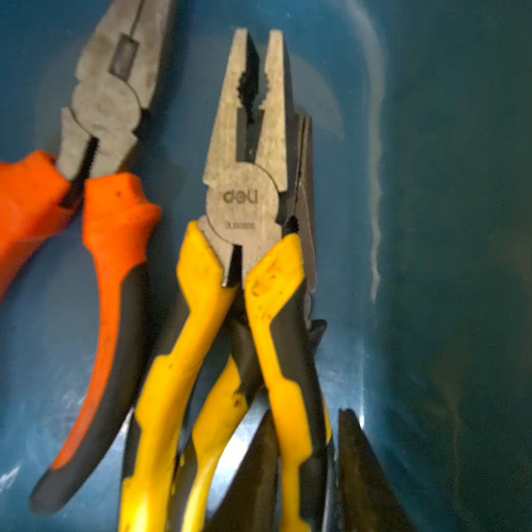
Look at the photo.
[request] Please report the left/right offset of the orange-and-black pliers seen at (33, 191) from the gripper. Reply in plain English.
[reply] To line the gripper up with the orange-and-black pliers seen at (33, 191), it needs to move 70 mm left.
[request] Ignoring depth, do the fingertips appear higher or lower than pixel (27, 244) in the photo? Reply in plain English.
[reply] The fingertips are lower in the photo.
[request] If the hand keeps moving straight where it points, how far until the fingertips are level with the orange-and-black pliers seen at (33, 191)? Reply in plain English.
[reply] Along the gripper's pointing direction, the orange-and-black pliers seen at (33, 191) lies ahead of the fingertips by 12 mm.
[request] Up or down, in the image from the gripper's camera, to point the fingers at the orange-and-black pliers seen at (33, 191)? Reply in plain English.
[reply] In the wrist camera image, pointing straight at the orange-and-black pliers seen at (33, 191) requires the gripper to move up.
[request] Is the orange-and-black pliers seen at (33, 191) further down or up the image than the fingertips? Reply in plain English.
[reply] In the image, the orange-and-black pliers seen at (33, 191) appears further up.
